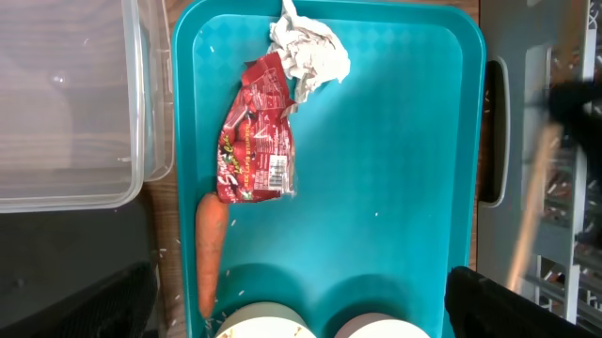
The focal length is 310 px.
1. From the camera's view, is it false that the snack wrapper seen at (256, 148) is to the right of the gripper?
yes
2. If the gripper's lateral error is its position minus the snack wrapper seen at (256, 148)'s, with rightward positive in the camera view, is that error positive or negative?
positive
